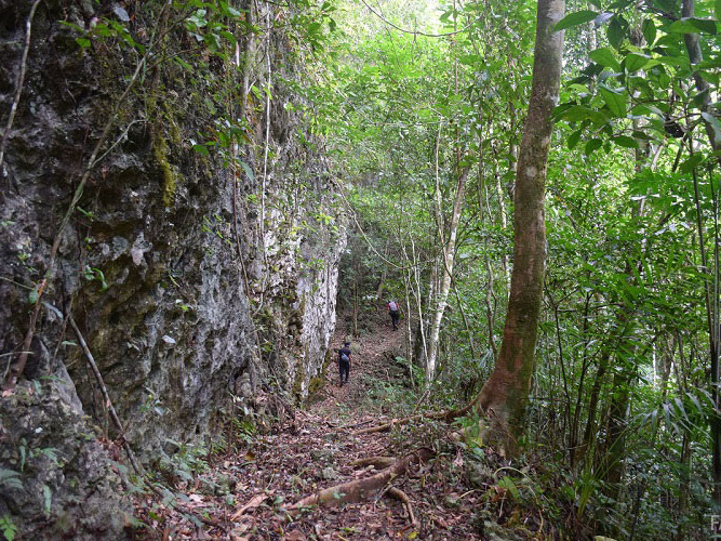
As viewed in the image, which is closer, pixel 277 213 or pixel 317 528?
pixel 317 528

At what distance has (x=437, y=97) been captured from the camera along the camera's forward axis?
8.63 metres

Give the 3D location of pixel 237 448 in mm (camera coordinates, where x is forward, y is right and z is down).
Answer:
(5312, -1473, 2132)

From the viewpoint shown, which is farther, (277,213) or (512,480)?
(277,213)

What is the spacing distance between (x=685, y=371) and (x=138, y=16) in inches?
212

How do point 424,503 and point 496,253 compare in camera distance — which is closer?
point 424,503

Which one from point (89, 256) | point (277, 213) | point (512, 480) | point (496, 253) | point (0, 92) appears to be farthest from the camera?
point (277, 213)

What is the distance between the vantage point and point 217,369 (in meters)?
5.16

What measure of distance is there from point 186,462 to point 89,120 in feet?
9.60

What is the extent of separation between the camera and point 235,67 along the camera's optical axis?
5545 mm

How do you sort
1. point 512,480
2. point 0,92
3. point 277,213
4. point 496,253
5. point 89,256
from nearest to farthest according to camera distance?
point 0,92 → point 89,256 → point 512,480 → point 496,253 → point 277,213

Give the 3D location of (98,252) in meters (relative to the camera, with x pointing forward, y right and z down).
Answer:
(3.15, -1.84, -0.13)

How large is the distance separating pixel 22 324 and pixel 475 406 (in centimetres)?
380

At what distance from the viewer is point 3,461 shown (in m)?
2.19

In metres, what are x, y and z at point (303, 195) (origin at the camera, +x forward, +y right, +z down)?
(8.67, -1.12, -1.48)

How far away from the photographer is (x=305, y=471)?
4748 millimetres

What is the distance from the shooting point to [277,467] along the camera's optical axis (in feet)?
16.0

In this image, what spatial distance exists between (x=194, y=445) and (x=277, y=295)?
388 centimetres

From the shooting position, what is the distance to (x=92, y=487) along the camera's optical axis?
8.43 ft

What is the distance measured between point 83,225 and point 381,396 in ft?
31.1

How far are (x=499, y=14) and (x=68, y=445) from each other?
21.9ft

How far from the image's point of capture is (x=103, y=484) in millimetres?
2643

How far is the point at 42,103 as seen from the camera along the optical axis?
2789mm
